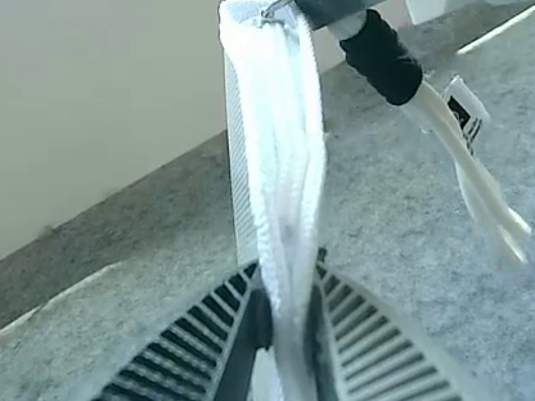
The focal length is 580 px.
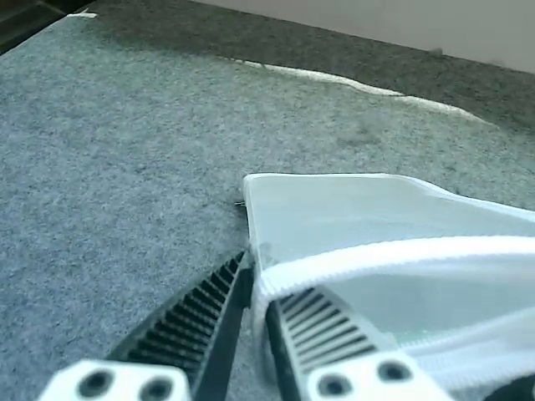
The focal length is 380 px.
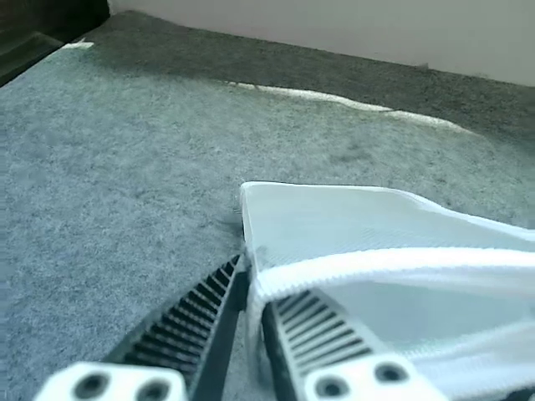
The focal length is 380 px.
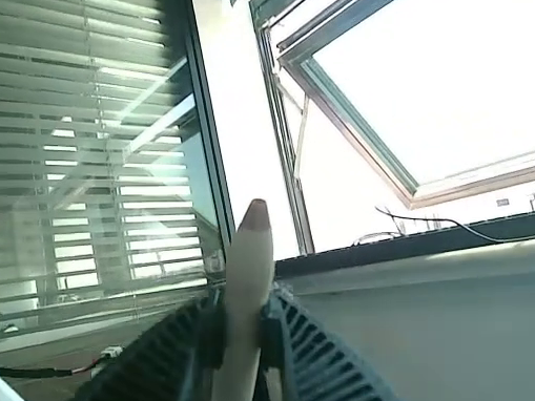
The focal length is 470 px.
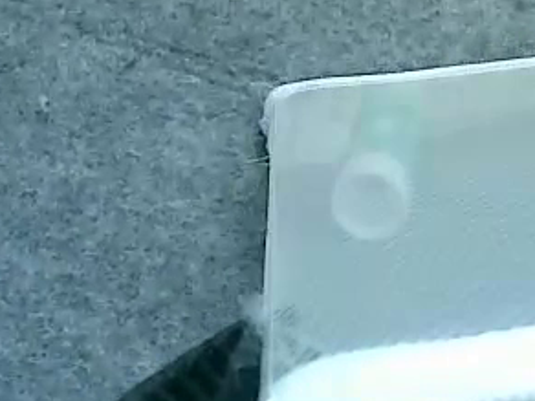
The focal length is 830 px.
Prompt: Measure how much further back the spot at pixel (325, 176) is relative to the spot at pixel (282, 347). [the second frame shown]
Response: 20.4 centimeters

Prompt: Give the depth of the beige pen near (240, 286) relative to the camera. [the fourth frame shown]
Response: 12.2 centimeters

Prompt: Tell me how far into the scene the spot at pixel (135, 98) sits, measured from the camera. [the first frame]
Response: 49.4 centimeters

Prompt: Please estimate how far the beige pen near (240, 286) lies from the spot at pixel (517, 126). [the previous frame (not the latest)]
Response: 76.0 centimeters

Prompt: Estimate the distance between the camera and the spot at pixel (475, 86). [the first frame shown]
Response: 45.9 centimeters

